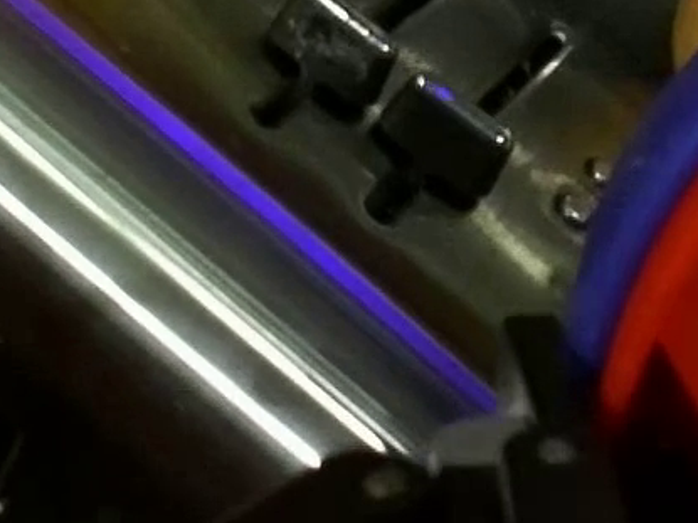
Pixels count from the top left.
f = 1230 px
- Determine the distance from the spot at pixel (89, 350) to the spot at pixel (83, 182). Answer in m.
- Close to 0.036 meters.
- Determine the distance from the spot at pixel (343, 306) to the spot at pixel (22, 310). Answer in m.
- Close to 0.069 meters.
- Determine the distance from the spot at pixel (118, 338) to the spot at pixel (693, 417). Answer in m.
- Close to 0.149 meters.
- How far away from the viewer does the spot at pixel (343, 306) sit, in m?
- It's roughly 0.261 meters from the lens.
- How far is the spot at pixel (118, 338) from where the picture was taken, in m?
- Maybe 0.259 meters.
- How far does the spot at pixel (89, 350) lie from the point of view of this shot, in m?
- The spot at pixel (89, 350) sits about 0.262 meters away.
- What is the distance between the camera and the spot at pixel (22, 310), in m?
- Roughly 0.265 meters.
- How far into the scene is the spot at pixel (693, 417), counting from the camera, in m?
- Roughly 0.137 meters.
